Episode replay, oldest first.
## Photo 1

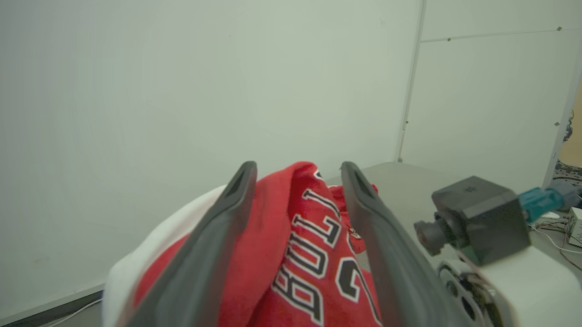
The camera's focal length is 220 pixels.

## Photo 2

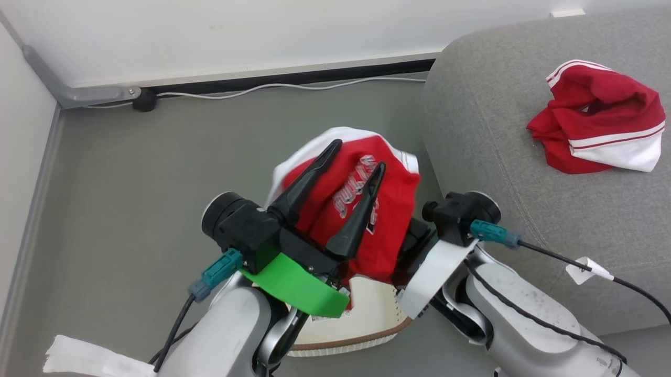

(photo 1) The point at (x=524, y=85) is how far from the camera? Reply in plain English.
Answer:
It's 812 mm away.
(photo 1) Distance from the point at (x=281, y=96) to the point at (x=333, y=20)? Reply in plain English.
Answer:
The distance is about 440 mm.
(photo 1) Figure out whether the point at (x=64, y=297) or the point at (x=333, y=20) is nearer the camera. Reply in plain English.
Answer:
It's the point at (x=64, y=297).
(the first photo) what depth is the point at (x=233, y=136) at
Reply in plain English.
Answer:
Its depth is about 828 mm.
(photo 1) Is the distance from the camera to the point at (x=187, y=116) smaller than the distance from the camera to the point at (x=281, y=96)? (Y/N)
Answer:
Y.
